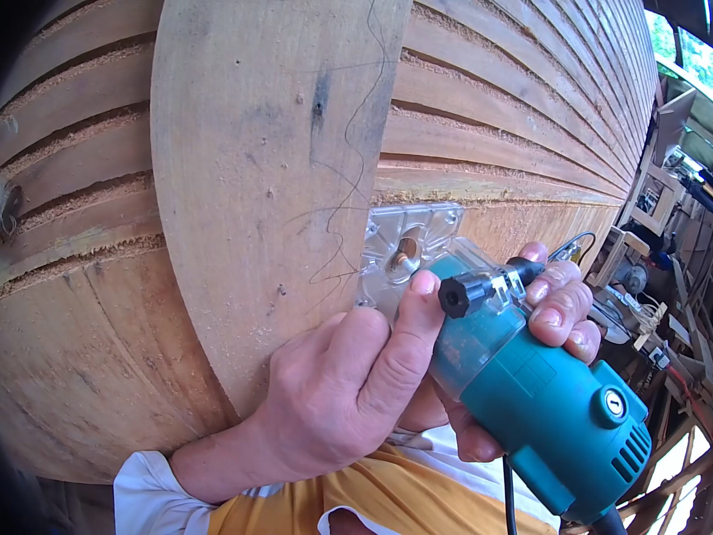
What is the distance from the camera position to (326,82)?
9.3 centimetres

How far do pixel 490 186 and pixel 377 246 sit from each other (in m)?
0.123

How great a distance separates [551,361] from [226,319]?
167 mm

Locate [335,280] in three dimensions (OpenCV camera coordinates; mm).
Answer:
(-12, 8, 165)

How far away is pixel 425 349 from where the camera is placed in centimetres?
11.9

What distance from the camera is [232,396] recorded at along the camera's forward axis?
17.9 cm

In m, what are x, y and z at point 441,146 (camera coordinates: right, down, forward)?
(0.055, -0.081, 0.163)

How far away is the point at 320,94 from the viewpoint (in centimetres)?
9.5

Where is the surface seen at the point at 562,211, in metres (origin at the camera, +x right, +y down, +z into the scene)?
(0.316, -0.089, 0.329)

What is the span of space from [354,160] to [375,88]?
0.036m

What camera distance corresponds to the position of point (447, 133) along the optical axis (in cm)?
15.8

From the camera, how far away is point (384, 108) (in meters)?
0.112

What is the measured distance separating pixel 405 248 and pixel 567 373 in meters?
0.145

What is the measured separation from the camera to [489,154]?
0.188m

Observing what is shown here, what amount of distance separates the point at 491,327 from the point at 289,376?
0.104 metres

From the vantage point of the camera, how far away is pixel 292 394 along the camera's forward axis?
12.2cm

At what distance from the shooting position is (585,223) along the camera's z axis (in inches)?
17.48
